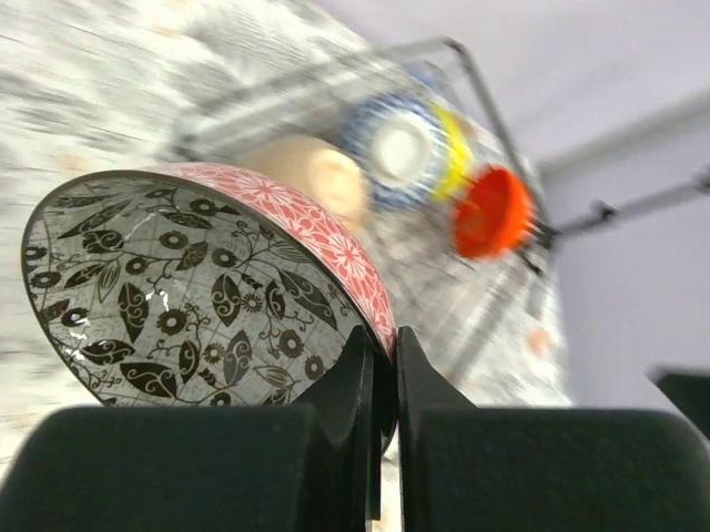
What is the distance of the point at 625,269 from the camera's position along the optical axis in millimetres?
792

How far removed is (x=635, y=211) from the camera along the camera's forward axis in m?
0.790

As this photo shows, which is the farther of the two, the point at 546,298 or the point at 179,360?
the point at 546,298

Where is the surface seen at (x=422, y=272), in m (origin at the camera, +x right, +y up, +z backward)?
(0.081, -0.007, -0.565)

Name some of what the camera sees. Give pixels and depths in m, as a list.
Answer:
- pink-red patterned bowl [200, 277]: 0.181 m

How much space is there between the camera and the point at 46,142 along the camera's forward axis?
0.324 meters

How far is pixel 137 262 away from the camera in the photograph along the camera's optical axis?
173 mm

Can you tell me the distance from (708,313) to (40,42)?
86.6 centimetres

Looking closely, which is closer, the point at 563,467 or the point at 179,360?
the point at 563,467

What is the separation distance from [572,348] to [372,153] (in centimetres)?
59.1

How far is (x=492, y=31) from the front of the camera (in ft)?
1.993

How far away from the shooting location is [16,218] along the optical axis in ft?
0.989

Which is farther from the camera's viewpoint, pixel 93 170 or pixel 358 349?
pixel 93 170

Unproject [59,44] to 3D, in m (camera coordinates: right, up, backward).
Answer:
(-0.204, 0.154, -0.348)

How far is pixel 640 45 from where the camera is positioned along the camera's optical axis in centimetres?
62.8

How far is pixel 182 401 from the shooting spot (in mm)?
181

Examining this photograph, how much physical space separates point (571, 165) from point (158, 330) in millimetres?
891

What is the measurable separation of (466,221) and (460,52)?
25.5 cm
